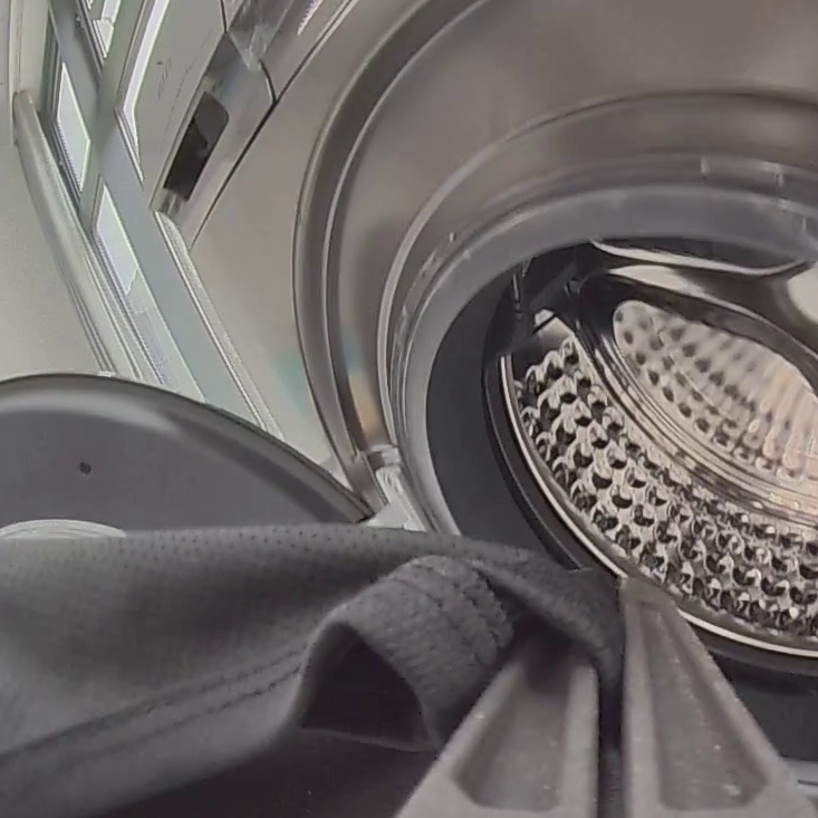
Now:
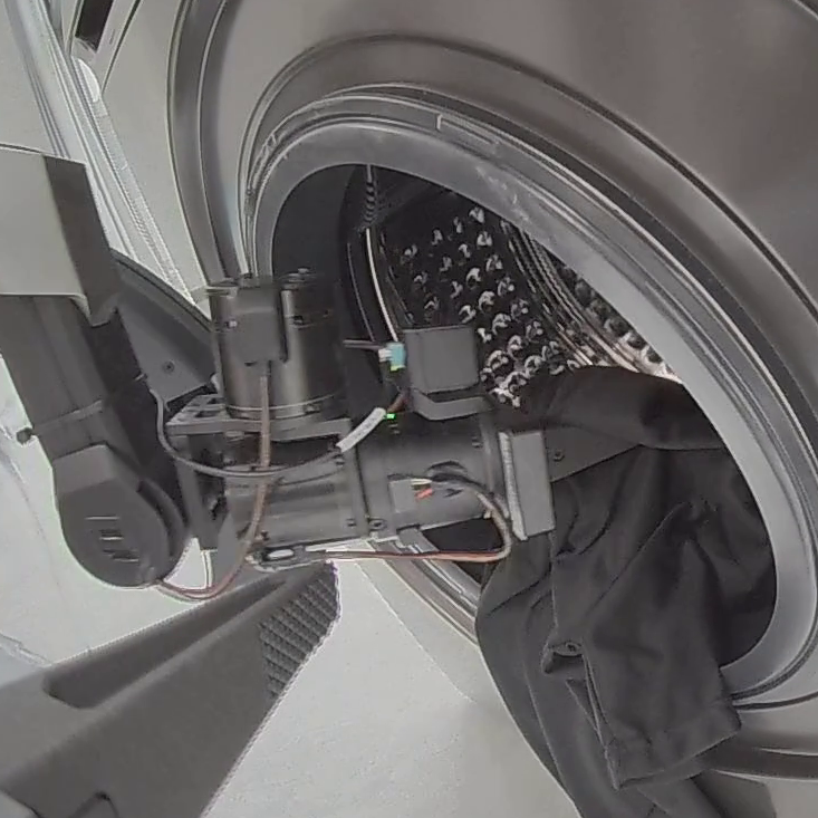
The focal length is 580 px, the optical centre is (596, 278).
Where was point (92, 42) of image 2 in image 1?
[182, 192]
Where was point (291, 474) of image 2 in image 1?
moved
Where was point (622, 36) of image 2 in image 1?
out of view
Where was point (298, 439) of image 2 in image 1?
moved
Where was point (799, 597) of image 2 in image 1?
out of view
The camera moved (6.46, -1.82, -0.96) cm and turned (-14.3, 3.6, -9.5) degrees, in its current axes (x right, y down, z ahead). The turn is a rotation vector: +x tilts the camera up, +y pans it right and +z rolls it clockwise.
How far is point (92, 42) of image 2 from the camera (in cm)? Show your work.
Match in image 1: (182, 192)
Lens distortion: too large to triangulate
Estimated depth ≈ 28.6 cm
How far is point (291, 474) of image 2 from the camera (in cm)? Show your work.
Match in image 1: it moved, so can't triangulate
Estimated depth ≈ 21.0 cm
